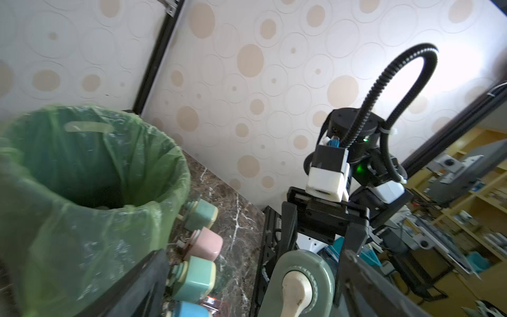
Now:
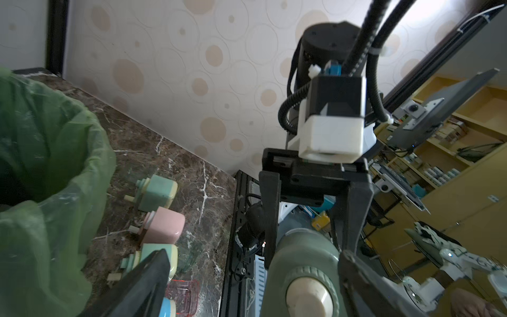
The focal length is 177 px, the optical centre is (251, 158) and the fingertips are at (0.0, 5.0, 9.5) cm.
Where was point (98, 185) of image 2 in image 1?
[184, 198]
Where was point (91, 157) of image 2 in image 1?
[181, 178]
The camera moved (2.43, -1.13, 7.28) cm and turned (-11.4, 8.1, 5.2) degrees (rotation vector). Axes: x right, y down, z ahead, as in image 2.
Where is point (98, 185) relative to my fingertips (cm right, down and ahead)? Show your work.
Match in image 1: (184, 198)
Lens distortion: small
With the camera's turn undone = (184, 198) rotated by (11.4, -8.1, -5.2) degrees = (159, 171)
Disparity in x = 159 - 98 = 61 px
Pixels from centre = 159 - 251 = -92 px
Depth = (focal length * move right - pixels from centre * move ahead) / disparity = (177 * 2.43 - (-92) * 7.28) / 61 = (430.11 - (-669.76)) / 61 = 1099.87 / 61 = 18.0 cm
Right of the camera ~ -15.6 cm
Down from the camera ~ 2.6 cm
Offset = (right, down, depth) - fingertips = (-15.6, 2.6, 18.0) - (0.0, 5.0, 9.5) = (-15.6, -2.4, 8.5) cm
Is that point where the fingertips would close? no
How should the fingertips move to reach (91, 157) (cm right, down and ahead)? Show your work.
Match in image 1: (181, 178)
Lens distortion: small
With the camera's turn undone = (181, 178) rotated by (11.4, -8.1, -5.2) degrees = (151, 151)
Disparity in x = 151 - 91 = 60 px
Pixels from centre = 151 - 251 = -100 px
Depth = (focal length * move right - pixels from centre * move ahead) / disparity = (177 * 2.43 - (-100) * 7.28) / 60 = (430.11 - (-728)) / 60 = 1158.11 / 60 = 19.3 cm
Right of the camera = (x - centre x) * depth / focal length = (91 - 251) * 19.3 / 177 = -17.4 cm
Down from the camera = (y - centre y) * depth / focal length = (157 - 158) * 19.3 / 177 = -0.1 cm
Offset = (right, down, depth) - fingertips = (-17.4, -0.1, 19.3) - (0.0, 5.0, 9.5) = (-17.4, -5.1, 9.8) cm
Is that point where the fingertips would close? no
